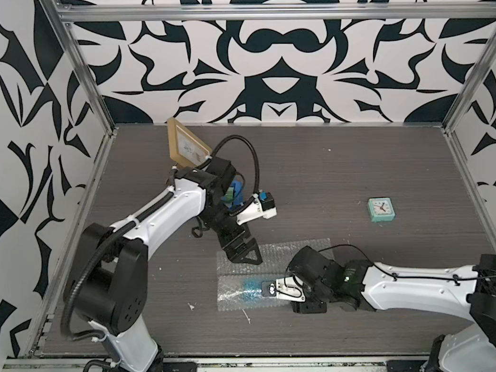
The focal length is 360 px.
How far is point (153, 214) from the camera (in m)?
0.54
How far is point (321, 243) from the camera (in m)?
0.95
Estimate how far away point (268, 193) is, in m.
0.79
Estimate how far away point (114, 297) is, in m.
0.46
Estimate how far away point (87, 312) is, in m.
0.47
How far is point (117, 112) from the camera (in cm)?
122.7
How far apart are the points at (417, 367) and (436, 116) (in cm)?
82.7
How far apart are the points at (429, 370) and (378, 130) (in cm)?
77.3
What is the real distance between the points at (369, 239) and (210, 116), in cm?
65.5
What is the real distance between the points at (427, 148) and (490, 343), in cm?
82.8
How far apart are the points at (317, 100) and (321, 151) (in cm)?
17.5
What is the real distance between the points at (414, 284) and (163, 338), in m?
0.57
